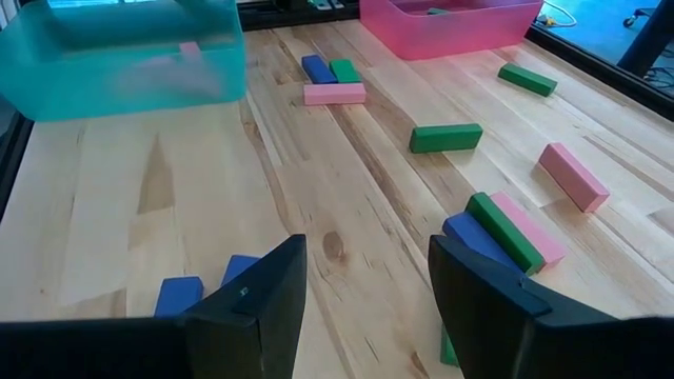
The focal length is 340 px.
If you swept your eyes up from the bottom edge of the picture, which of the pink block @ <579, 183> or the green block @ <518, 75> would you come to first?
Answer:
The pink block
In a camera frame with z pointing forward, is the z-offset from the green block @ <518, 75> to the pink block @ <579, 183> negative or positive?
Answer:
Negative
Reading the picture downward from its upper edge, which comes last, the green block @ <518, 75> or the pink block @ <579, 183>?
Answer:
The pink block
